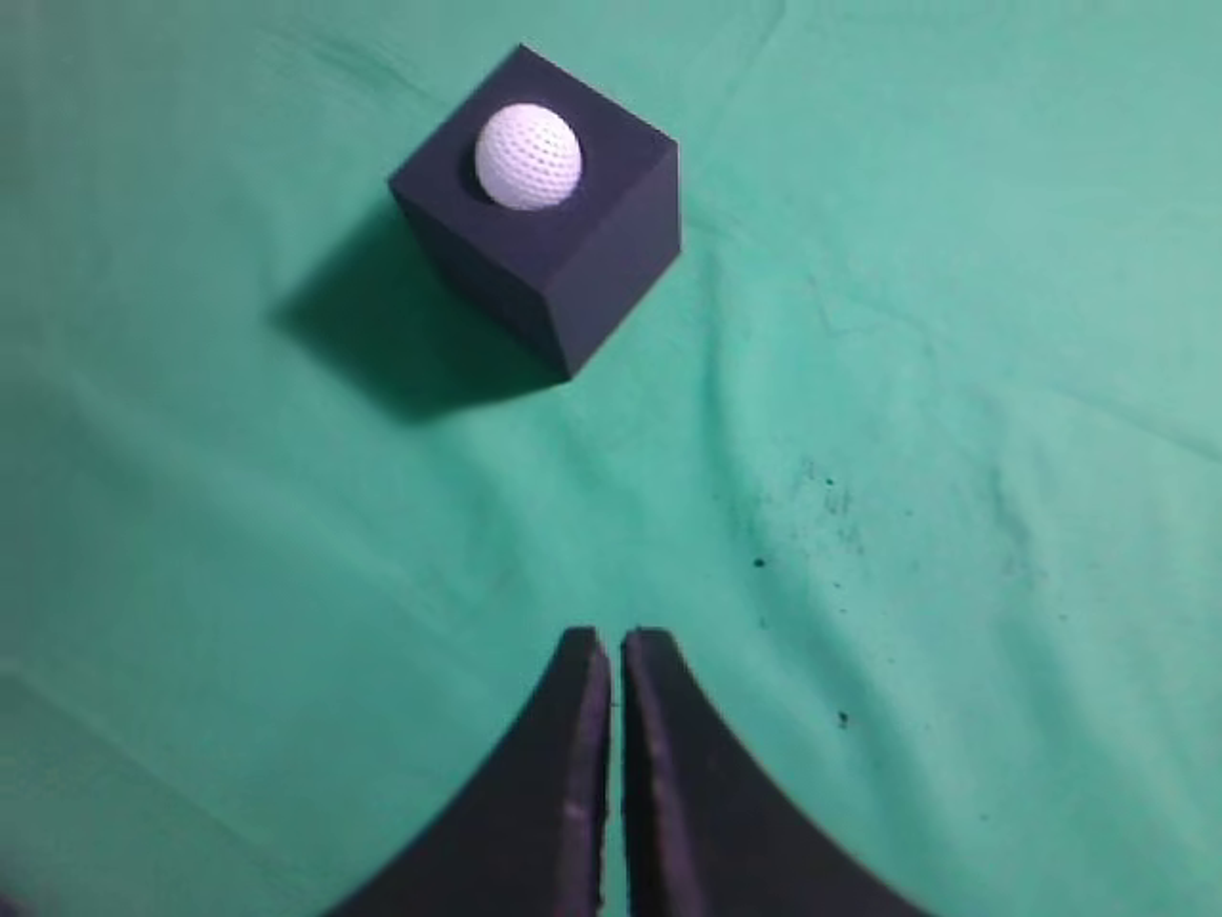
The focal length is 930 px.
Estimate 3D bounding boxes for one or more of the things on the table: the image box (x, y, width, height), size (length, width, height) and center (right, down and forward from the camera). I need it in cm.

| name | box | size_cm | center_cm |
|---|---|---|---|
| black box | [390, 46, 292, 332] | [8.7, 8.6, 8.5] | [-2.7, -9.8, 40.3] |

